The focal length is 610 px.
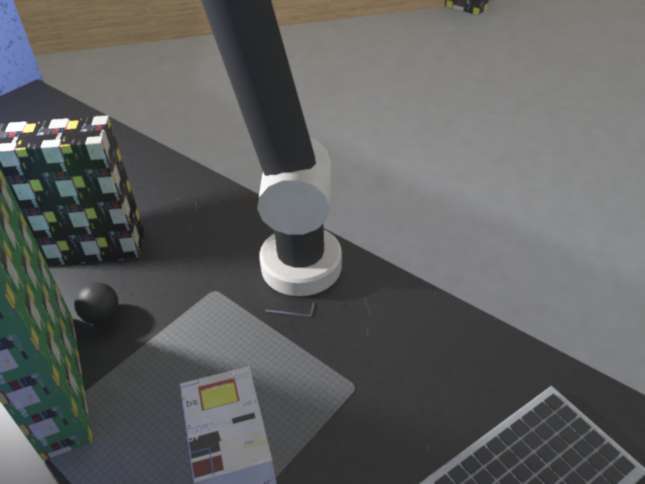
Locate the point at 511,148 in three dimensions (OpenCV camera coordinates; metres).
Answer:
(0.783, -0.386, 2.520)

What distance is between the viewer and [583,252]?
2.071m

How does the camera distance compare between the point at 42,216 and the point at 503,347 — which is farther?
the point at 42,216

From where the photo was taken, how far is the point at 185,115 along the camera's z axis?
9.103 ft

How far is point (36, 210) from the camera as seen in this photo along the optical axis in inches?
33.16

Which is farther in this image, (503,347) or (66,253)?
(66,253)

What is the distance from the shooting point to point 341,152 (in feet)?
8.320

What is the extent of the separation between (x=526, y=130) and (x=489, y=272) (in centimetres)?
89.3

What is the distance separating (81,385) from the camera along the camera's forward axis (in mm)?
744

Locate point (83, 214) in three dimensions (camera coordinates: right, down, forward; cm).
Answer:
(-33.6, -3.9, 85.5)

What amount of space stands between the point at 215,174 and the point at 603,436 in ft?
2.367

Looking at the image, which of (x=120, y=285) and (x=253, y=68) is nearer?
(x=253, y=68)

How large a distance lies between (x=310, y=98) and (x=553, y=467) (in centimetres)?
240.2

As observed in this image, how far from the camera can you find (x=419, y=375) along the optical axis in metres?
0.761

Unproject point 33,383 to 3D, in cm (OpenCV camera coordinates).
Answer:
(-28.9, 14.1, 60.7)

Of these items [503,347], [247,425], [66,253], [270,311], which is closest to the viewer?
[247,425]

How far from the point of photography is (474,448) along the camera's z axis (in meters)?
0.674

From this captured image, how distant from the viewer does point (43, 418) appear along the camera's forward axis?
0.646m

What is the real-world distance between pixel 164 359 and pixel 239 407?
272 mm

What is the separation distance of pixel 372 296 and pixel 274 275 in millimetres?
141

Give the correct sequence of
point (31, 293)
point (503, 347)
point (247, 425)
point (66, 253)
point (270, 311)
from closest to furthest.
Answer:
1. point (247, 425)
2. point (31, 293)
3. point (503, 347)
4. point (270, 311)
5. point (66, 253)

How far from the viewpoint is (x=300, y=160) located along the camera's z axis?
73.5 centimetres

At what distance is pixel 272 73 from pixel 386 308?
1.181 ft
